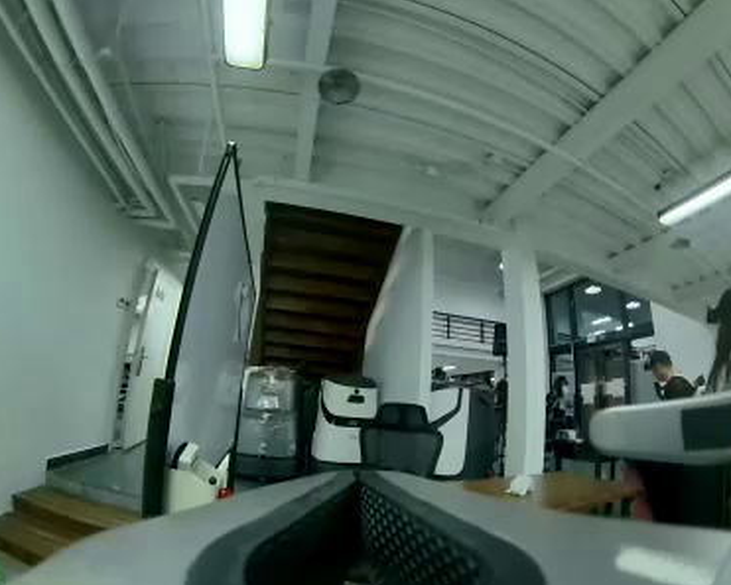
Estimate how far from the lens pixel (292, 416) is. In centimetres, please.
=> 249.3 centimetres.
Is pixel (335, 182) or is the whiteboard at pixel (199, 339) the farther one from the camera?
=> Pixel (335, 182).
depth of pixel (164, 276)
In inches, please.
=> 123.3 inches.
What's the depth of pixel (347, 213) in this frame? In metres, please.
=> 2.426 metres.
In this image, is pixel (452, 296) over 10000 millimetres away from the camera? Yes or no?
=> No.
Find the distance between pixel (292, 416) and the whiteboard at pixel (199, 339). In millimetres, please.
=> 2153 millimetres.
